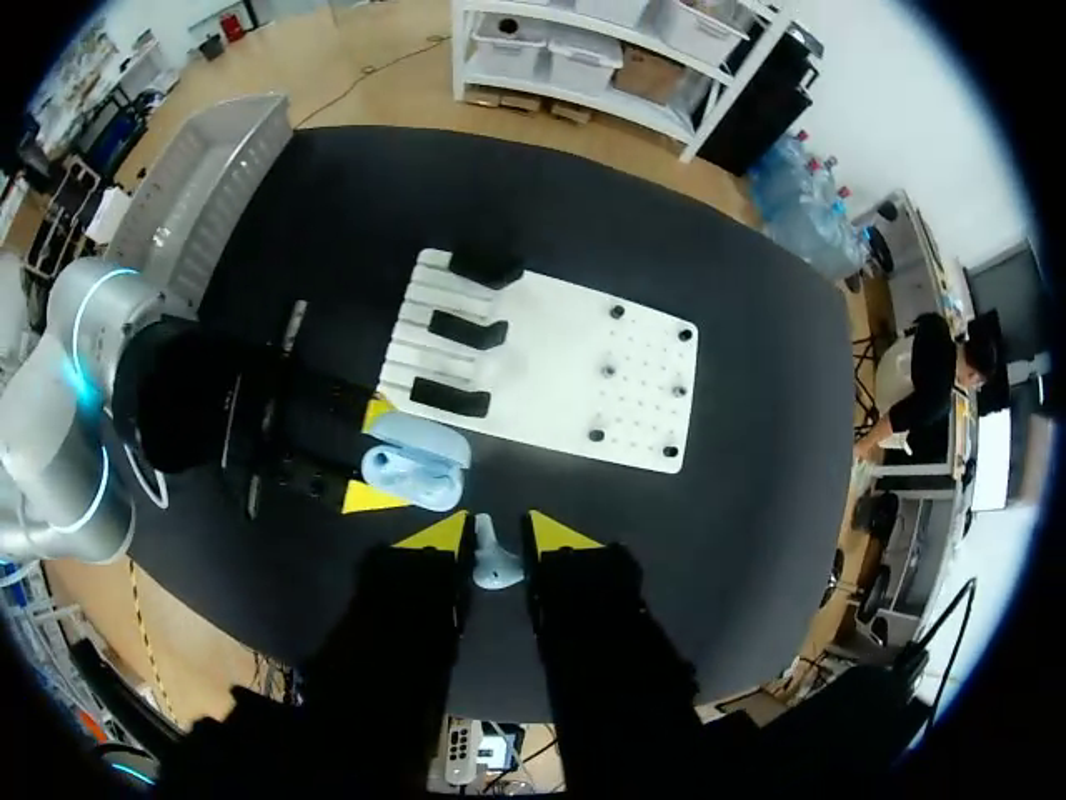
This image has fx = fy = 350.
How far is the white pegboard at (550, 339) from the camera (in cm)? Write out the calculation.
Actual size ≈ 15.6 cm
Opposite edges: (525, 442), (565, 282)
Size in pixels = √((565 - 525)² + (442 - 282)²) = 165 px
Depth = focal length · actual size / size in pixels = 350 · 15.6 / 165 = 33.1 cm
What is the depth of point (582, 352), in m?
0.321
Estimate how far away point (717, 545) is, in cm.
31.5
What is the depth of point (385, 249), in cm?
32.3
